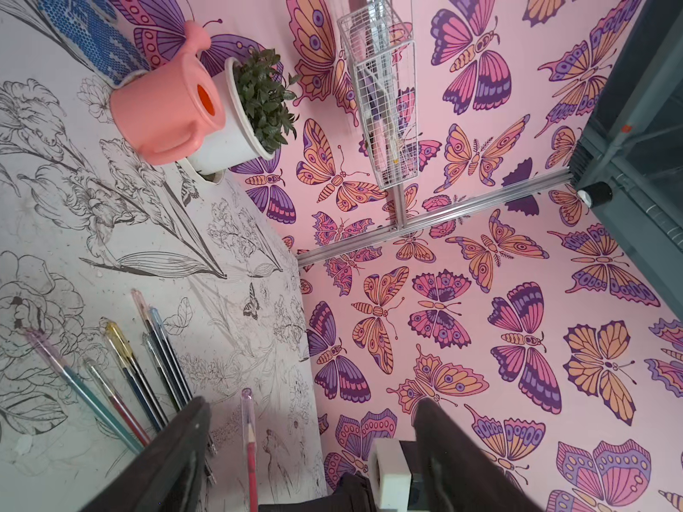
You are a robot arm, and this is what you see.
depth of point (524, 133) 821 millimeters
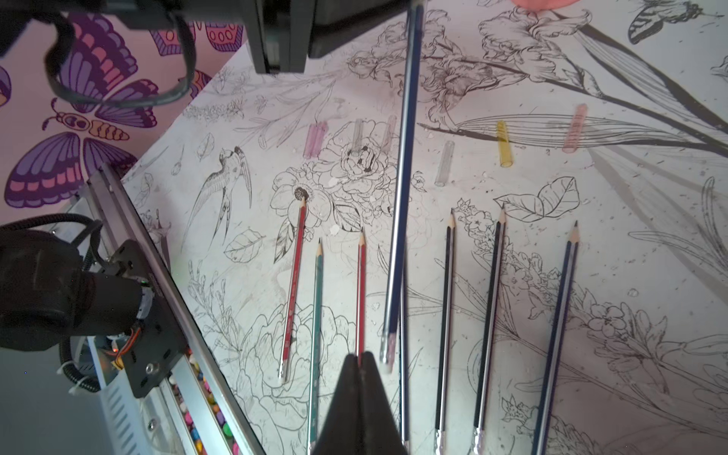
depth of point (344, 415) 66 millimeters
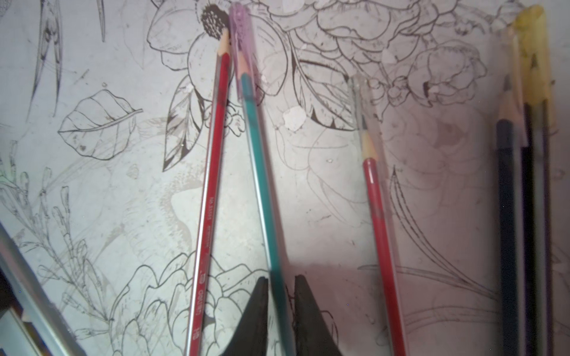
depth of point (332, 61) 101 millimeters
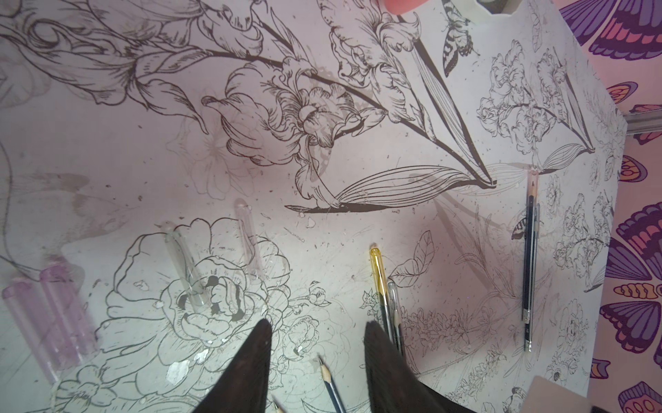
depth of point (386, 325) 214 millimeters
